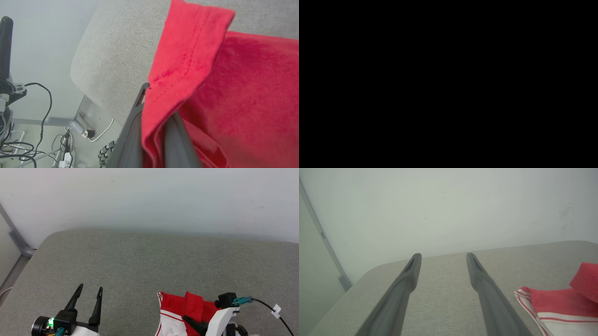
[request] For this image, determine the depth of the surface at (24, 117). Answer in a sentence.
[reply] Seen from the camera, the surface at (24, 117) lies at a depth of 28.7 in.
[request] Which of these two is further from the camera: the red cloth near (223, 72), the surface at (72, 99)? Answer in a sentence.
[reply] Comparing the red cloth near (223, 72) with the surface at (72, 99), the object at greater depth is the surface at (72, 99).
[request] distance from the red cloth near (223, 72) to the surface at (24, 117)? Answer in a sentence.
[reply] distance from the red cloth near (223, 72) to the surface at (24, 117) is roughly 39.5 in
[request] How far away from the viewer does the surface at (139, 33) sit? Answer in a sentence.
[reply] From where the picture was taken, the surface at (139, 33) is about 11.1 in away.
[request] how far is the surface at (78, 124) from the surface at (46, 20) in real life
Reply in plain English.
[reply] Straight-line distance, the surface at (46, 20) to the surface at (78, 124): 26.2 in.
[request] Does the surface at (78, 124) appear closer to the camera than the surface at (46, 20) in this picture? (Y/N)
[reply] N.
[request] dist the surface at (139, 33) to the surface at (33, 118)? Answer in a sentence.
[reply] The segment joining the surface at (139, 33) and the surface at (33, 118) has a length of 34.5 in.
